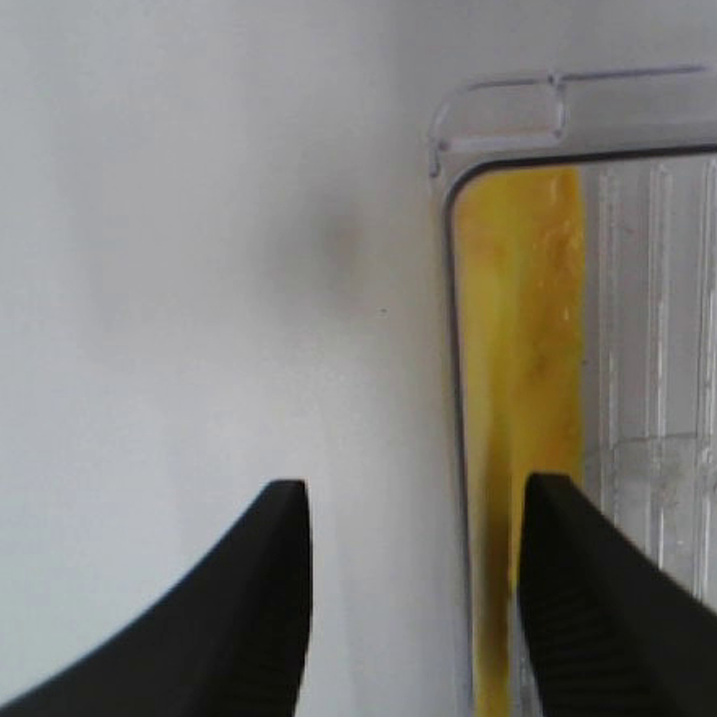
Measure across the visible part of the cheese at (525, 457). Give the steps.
Real size ≈ 2.7 cm
Edge pixels: (465, 457), (580, 457)
Apparent size = 580 − 465 = 115 px
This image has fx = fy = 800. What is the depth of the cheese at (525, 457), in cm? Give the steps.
Distance from the camera = focal length × real size / apparent size = 800 × 2.7 / 115 = 18.8 cm
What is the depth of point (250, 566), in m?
0.090
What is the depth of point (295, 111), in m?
0.168
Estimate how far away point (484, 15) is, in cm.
16.4
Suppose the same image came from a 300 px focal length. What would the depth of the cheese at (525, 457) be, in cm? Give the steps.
Distance from the camera = focal length × real size / apparent size = 300 × 2.7 / 115 = 7.0 cm
